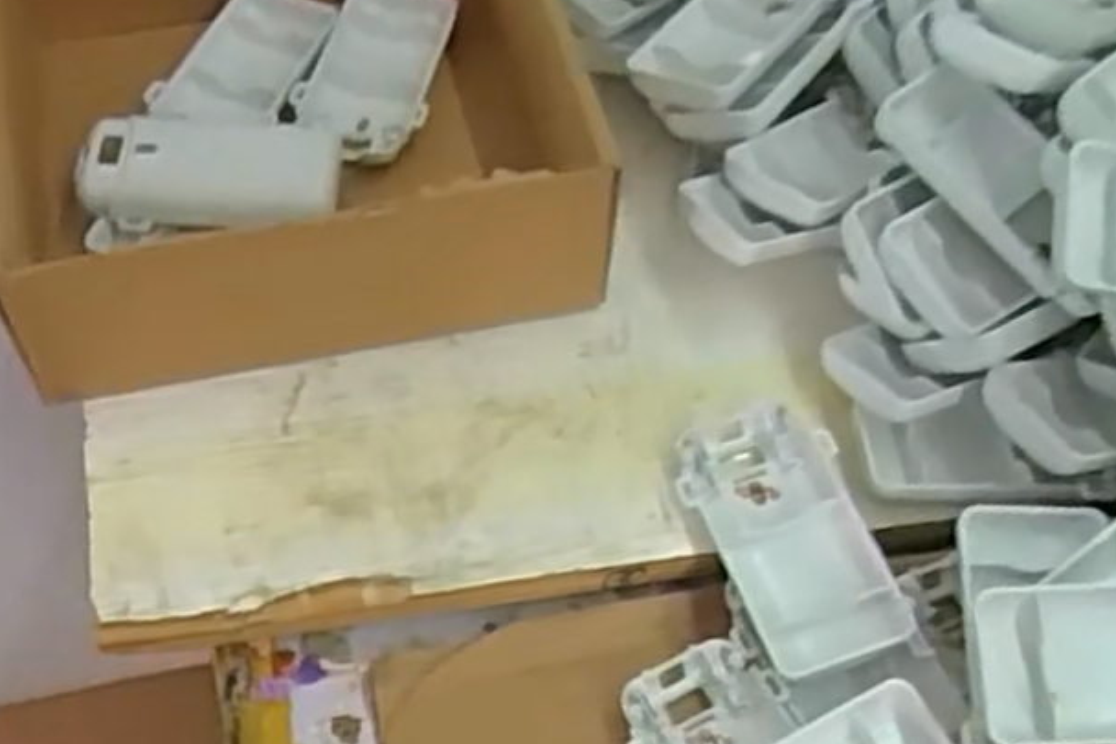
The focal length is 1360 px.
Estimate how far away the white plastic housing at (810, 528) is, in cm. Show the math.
Endpoints: (728, 420), (849, 668)
Actual size ~ 9.0 cm
Apparent size = sqrt((849 - 728)**2 + (668 - 420)**2) = 276 px
Depth = focal length * actual size / apparent size = 1360 * 9.0 / 276 = 44.3 cm
